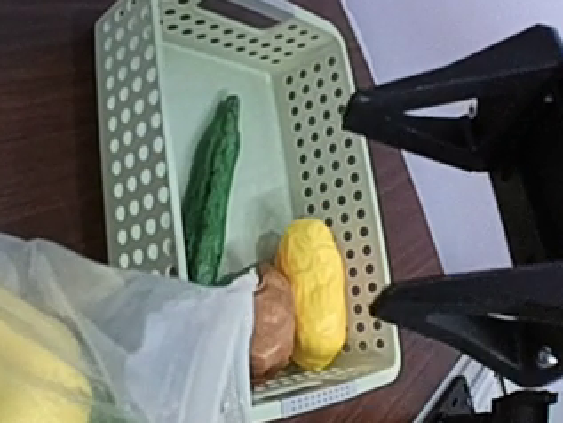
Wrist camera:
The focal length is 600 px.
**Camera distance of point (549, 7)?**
Depth: 24.4 in.

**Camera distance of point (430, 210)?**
Depth: 29.6 in.

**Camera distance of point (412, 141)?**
Depth: 8.5 in.

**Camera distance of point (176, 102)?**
Depth: 17.5 in.

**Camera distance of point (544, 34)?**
Depth: 7.7 in.

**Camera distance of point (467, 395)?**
Depth: 27.1 in.

